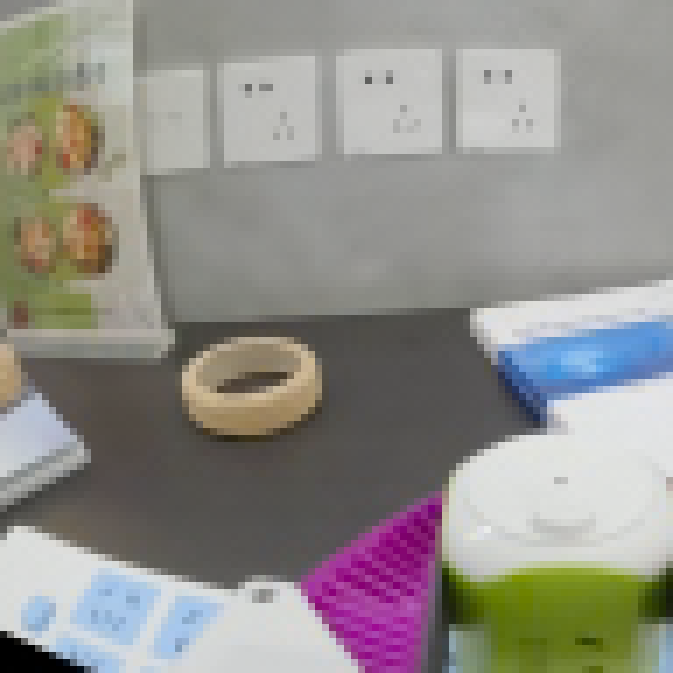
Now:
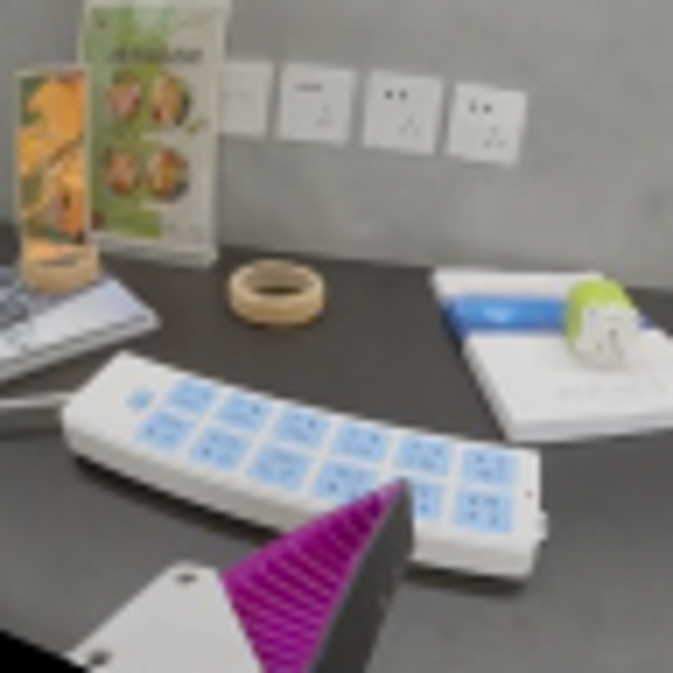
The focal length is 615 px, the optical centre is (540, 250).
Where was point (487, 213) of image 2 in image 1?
[528, 223]
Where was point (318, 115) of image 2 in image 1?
[276, 125]
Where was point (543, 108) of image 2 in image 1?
[580, 69]
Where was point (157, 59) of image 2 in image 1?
[57, 88]
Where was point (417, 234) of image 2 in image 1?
[436, 265]
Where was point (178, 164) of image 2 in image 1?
[100, 223]
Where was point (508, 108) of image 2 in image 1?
[535, 72]
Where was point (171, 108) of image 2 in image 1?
[80, 149]
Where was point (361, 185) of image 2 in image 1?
[350, 212]
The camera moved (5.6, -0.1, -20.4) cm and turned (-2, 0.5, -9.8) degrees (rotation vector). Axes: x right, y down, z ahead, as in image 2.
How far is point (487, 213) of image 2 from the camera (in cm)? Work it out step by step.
Same point in image 1: (528, 223)
Lens distortion: small
With the camera's turn undone = (528, 223) rotated by (2, -0.5, 9.8) degrees = (529, 199)
Shift in x = 529 - 487 = 42 px
Pixels from centre = 529 - 540 = -11 px
Depth = (focal length * move right - pixels from centre * move ahead) / shift = (615 * 5.6 - (-11) * (-20.4)) / 42 = (3444 - 224.4) / 42 = 3219.6 / 42 = 76.7 cm
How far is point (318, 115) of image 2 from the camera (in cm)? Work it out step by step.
Same point in image 1: (276, 125)
Lens distortion: too large to triangulate
Depth ≈ 67.6 cm
